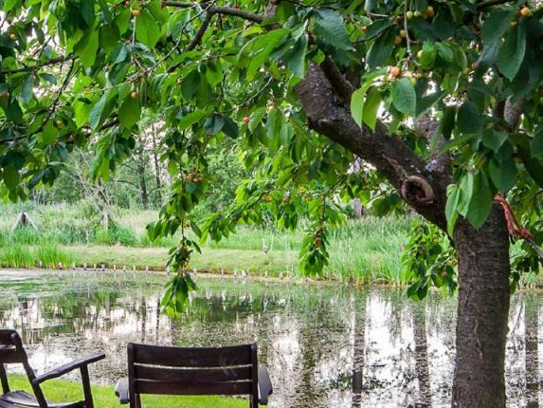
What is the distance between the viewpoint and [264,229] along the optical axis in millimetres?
20905

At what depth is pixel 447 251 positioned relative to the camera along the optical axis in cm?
602

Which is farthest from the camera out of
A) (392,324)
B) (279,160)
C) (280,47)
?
(392,324)

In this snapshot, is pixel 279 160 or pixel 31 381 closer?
pixel 31 381

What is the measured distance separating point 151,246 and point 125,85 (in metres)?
19.9

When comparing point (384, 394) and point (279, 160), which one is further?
point (384, 394)

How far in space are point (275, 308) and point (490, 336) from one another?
9.48 metres

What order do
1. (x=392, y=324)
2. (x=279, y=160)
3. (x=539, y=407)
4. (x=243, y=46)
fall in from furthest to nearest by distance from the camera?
1. (x=392, y=324)
2. (x=539, y=407)
3. (x=279, y=160)
4. (x=243, y=46)

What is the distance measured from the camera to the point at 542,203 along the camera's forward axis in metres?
4.78

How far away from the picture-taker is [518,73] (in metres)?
1.94

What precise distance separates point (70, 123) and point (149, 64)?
544 mm

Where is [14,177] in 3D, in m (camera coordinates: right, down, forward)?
(-0.97, -0.10, 2.86)

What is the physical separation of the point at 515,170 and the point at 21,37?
181 centimetres

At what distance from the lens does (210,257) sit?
1906 cm

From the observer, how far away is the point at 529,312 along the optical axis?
12351 millimetres

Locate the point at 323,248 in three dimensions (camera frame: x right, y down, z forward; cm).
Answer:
(41, 36, 642)

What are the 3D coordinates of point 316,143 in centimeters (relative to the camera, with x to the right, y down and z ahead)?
(24, -34, 446)

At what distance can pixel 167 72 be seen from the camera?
8.97ft

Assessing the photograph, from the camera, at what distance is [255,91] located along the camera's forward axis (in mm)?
4495

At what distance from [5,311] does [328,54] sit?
11.6m

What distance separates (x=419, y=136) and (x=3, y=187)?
2382 millimetres

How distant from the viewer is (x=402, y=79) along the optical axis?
1.72 m

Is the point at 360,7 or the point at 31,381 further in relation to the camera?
the point at 31,381
